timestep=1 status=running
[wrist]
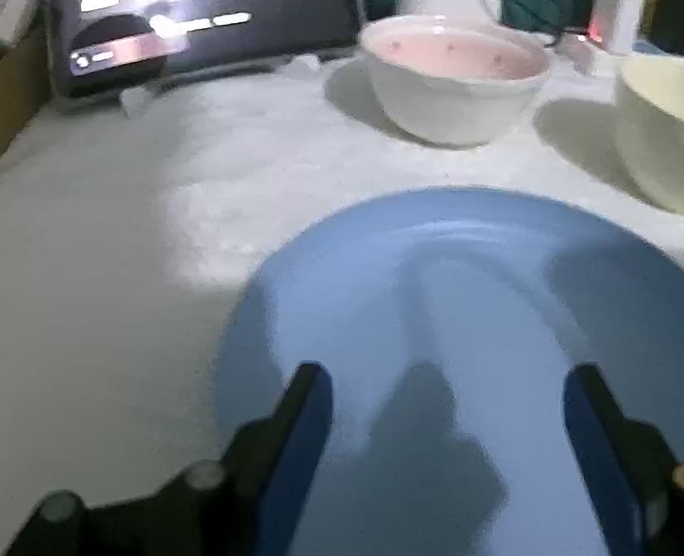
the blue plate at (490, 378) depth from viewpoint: 19 centimeters
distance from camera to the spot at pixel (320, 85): 37 centimeters
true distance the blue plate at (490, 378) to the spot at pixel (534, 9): 43 centimeters
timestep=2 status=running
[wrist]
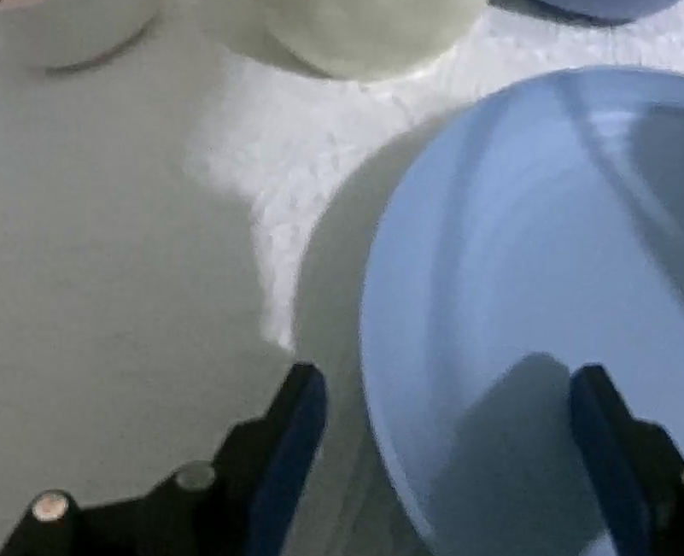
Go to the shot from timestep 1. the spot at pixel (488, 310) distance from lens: 21 centimeters
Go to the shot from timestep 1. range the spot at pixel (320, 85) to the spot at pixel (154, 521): 35 centimeters
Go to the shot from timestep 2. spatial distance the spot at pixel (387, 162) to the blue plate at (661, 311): 11 centimeters
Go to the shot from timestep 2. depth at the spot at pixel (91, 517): 8 centimeters
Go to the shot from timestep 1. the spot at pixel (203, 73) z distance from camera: 36 centimeters
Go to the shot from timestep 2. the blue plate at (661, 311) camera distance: 13 centimeters
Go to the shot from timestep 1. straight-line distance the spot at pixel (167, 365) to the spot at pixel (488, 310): 13 centimeters
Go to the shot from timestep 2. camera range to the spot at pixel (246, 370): 15 centimeters
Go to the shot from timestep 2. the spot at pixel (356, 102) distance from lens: 21 centimeters
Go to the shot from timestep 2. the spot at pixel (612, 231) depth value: 14 centimeters
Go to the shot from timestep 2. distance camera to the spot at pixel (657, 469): 7 centimeters
